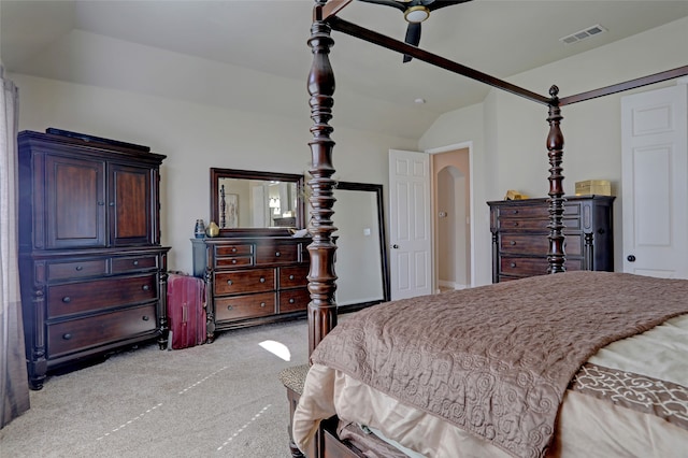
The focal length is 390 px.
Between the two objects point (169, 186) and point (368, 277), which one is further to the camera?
point (368, 277)

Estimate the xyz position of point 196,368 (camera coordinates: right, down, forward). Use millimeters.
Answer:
(-1173, 1105, 3072)

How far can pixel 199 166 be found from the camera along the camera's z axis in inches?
169

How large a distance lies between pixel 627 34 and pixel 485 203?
7.36 feet

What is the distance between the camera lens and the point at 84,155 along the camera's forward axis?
3.12m

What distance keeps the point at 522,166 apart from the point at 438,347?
4128 mm

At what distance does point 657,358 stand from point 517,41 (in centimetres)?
370

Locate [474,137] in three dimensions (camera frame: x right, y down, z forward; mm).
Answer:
(1805, -1270, 5352)

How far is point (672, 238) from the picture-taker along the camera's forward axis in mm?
3211

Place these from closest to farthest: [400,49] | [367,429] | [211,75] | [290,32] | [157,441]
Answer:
[367,429]
[400,49]
[157,441]
[290,32]
[211,75]

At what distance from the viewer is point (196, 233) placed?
4.09m

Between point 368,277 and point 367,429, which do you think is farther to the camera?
point 368,277

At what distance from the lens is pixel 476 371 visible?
856mm

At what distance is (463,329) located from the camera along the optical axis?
102 cm

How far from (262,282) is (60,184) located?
6.52ft

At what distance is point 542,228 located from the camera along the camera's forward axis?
3670 millimetres

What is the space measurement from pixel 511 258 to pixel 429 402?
132 inches

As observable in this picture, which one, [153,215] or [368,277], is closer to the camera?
[153,215]

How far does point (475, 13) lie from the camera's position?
10.4 ft

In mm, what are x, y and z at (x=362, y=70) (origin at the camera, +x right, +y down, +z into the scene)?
(208, -1753, 4281)

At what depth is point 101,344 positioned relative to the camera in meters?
3.12

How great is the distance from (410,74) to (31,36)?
3.48 metres

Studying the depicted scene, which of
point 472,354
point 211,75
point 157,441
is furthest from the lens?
point 211,75
